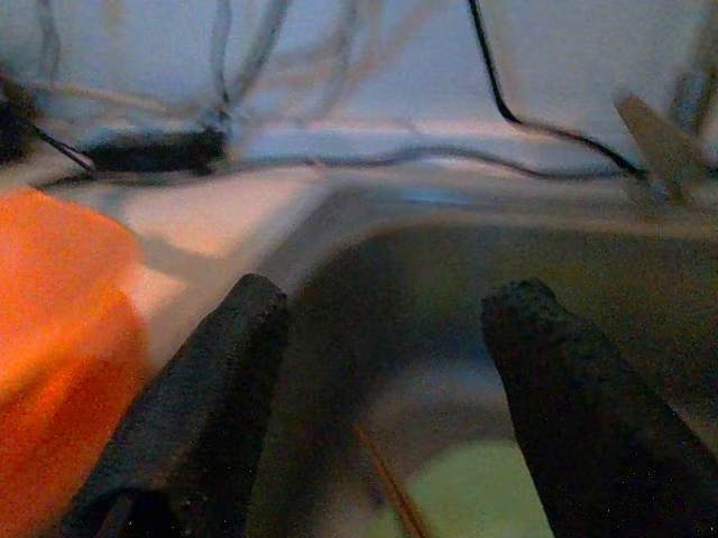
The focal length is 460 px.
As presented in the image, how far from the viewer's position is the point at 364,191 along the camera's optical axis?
15.75 inches

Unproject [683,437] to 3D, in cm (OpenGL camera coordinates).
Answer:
(4.2, -2.3, -5.8)

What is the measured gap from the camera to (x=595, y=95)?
1.231 feet

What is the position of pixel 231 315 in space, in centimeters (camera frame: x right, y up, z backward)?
(-2.3, -0.9, -7.9)

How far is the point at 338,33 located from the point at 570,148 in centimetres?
22.9

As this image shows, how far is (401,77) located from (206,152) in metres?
0.210

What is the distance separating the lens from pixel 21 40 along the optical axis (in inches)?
20.35

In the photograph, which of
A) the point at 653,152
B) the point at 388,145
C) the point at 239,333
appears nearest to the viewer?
the point at 239,333

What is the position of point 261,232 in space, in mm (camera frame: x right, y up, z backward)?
(-76, 24, -350)

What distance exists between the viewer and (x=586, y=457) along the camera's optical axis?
66mm

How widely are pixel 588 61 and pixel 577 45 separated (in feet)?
0.052

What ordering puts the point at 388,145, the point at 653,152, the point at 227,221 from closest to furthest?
the point at 653,152 < the point at 227,221 < the point at 388,145

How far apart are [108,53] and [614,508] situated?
59.1 cm

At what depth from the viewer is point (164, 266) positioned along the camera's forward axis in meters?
0.316

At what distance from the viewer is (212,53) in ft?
1.456

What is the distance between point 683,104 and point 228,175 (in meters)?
0.392

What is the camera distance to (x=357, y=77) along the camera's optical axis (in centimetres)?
42.6

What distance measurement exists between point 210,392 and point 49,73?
0.628 m

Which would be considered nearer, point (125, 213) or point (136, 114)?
point (125, 213)

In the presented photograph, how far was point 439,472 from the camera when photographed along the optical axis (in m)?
0.332

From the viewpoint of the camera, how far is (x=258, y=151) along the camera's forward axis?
0.484 meters

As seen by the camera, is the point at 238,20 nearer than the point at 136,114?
Yes
